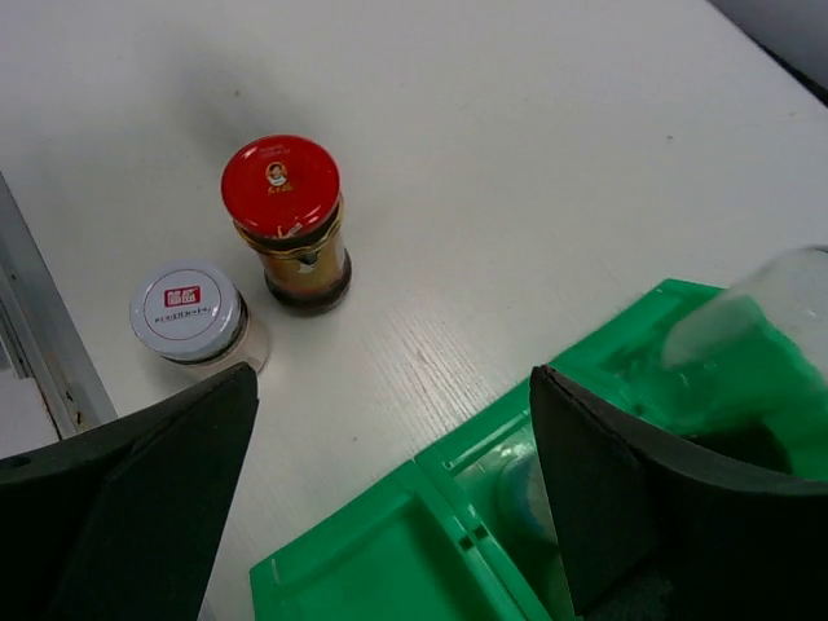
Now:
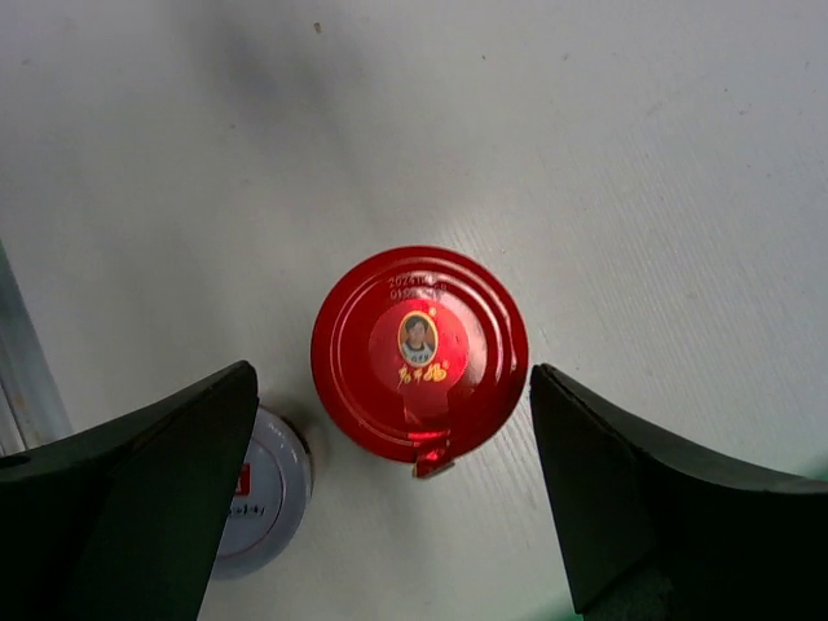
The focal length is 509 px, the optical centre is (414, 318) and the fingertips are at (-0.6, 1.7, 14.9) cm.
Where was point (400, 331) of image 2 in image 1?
[266, 171]
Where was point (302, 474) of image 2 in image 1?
[234, 293]
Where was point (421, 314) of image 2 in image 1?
[277, 163]
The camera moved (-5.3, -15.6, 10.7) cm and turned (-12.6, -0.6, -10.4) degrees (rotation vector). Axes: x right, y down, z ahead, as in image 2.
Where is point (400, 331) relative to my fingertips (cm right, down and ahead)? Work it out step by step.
Match in image 1: (266, 171)
Lens distortion: small
With the camera's turn undone = (266, 171) rotated by (12.6, 0.6, 10.4) degrees = (300, 13)
Shift in y = 13 - 331 = -318 px
Pixels from centre = 13 - 318 = -305 px
Depth = (focal length * move down - pixels from centre * move ahead) / shift = (509 * (-15.6) - (-305) * 10.7) / (-318) = (-7940.4 - (-3263.5)) / (-318) = -4676.9 / (-318) = 14.7 cm
Right of the camera = (x - centre x) * depth / focal length = (400 - 414) * 14.7 / 509 = -0.4 cm
Down from the camera = (y - centre y) * depth / focal length = (331 - 318) * 14.7 / 509 = 0.4 cm
Offset = (right, down, depth) - fingertips = (-0.4, 0.4, 14.7) - (-0.6, 1.7, 14.9) = (0.2, -1.3, -0.2) cm
Between the fingers? maybe
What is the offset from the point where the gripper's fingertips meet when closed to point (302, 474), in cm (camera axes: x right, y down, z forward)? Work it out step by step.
Match in image 1: (234, 293)
Lens distortion: small
With the camera's turn undone = (234, 293) rotated by (12.6, 0.6, 10.4) degrees = (251, 145)
Shift in y = 145 - 474 = -329 px
Pixels from centre = 145 - 318 = -173 px
Depth = (focal length * move down - pixels from centre * move ahead) / shift = (509 * (-15.6) - (-173) * 10.7) / (-329) = (-7940.4 - (-1851.1)) / (-329) = -6089.3 / (-329) = 18.5 cm
Right of the camera = (x - centre x) * depth / focal length = (302 - 414) * 18.5 / 509 = -4.1 cm
Down from the camera = (y - centre y) * depth / focal length = (474 - 318) * 18.5 / 509 = 5.7 cm
Offset = (right, down, depth) - fingertips = (-4.1, 5.7, 18.5) - (-0.6, 1.7, 14.9) = (-3.5, 4.0, 3.6) cm
Between the fingers? no
